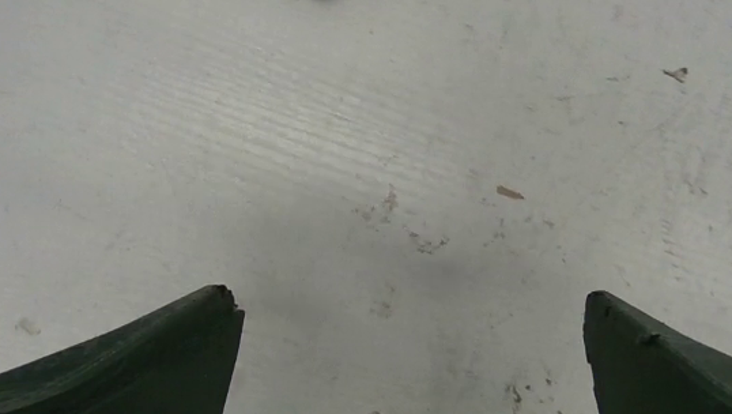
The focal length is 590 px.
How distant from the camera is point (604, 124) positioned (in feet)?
0.807

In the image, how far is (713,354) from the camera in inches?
3.70

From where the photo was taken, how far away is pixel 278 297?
0.239m

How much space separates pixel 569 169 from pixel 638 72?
52mm

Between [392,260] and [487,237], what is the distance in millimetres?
41

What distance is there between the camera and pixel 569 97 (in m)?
0.245

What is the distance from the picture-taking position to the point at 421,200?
0.793 ft

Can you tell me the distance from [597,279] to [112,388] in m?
0.208

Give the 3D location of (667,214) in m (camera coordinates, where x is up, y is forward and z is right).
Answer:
(-0.003, 0.249, 0.134)

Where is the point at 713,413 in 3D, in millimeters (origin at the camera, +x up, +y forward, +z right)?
(-28, 73, 47)

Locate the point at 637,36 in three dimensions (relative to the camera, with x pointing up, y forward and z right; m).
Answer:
(0.074, 0.246, 0.117)

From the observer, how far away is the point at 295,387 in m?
0.241

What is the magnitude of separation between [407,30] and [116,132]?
4.68 inches

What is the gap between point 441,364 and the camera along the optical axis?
0.244 meters

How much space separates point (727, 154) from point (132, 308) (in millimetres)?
260

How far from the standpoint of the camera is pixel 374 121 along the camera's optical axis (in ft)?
0.787

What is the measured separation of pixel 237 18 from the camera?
23.6cm
